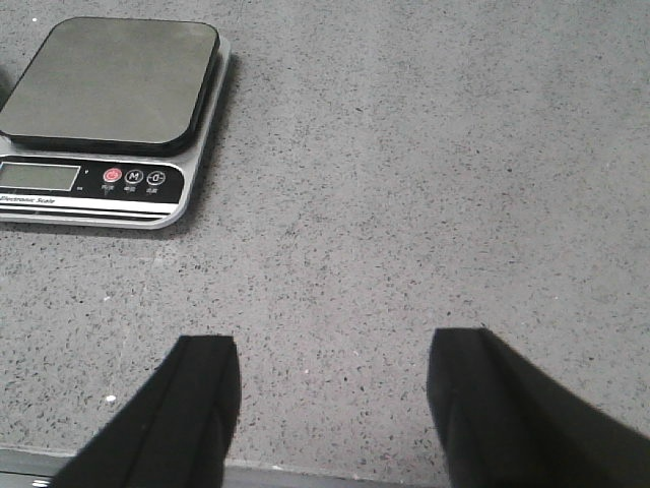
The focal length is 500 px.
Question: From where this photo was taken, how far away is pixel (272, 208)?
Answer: That's 13.7 inches.

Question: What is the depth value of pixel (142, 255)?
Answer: That's 12.7 inches.

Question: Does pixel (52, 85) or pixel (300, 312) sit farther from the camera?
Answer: Pixel (52, 85), I'd say.

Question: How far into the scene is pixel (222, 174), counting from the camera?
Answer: 14.4 inches, roughly.

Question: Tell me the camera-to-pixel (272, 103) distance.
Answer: Close to 16.2 inches.

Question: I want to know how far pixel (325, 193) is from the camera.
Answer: I'd estimate 14.1 inches.

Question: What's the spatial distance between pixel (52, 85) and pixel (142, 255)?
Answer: 5.9 inches or so.

